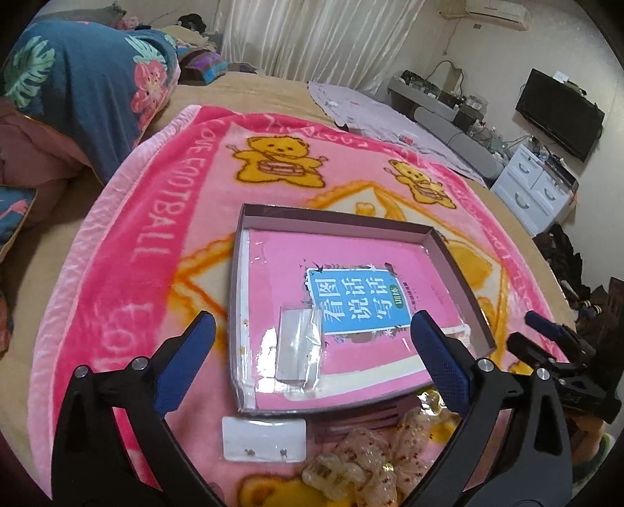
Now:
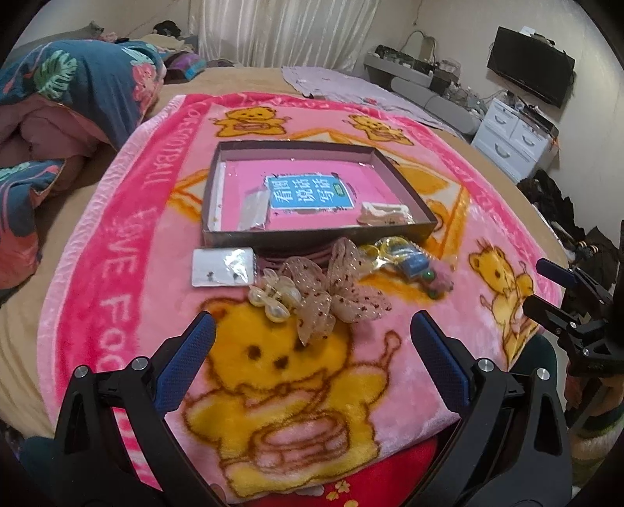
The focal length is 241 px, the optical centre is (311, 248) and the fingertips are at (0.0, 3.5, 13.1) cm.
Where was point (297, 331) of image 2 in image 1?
out of view
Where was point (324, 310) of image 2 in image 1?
[391, 496]
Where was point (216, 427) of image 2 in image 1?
out of view
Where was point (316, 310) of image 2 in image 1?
[382, 497]
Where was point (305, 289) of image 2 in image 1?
[368, 465]
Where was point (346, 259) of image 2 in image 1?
[416, 431]
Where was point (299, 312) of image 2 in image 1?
[360, 491]
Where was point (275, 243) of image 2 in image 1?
[334, 411]
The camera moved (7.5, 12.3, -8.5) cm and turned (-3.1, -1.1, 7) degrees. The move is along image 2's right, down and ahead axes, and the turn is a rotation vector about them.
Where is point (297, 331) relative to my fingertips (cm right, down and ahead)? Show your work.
Same point in image 1: out of view, so can't triangulate
Estimated depth ~ 19.3 cm
Right of the camera ~ -1.1 cm
Down from the camera ~ 6.9 cm
Offset = (right, down, depth) - fingertips = (-1.1, 6.9, 19.3) - (0.0, 3.5, 13.1) = (-1.1, 3.4, 6.2) cm
Between the fingers? no
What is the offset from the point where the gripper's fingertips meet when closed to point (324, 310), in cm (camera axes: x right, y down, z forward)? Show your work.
Same point in image 1: (391, 496)
Lens distortion: too large to triangulate
Estimated depth ~ 19.2 cm
Right of the camera = (x - centre x) * depth / focal length = (324 - 311) * 19.2 / 241 = 1.0 cm
Down from the camera = (y - centre y) * depth / focal length = (310 - 248) * 19.2 / 241 = 4.9 cm
Offset = (right, down, depth) - fingertips = (1.0, 4.9, 19.2) - (0.0, 3.5, 13.1) = (1.0, 1.4, 6.1) cm
Between the fingers? no
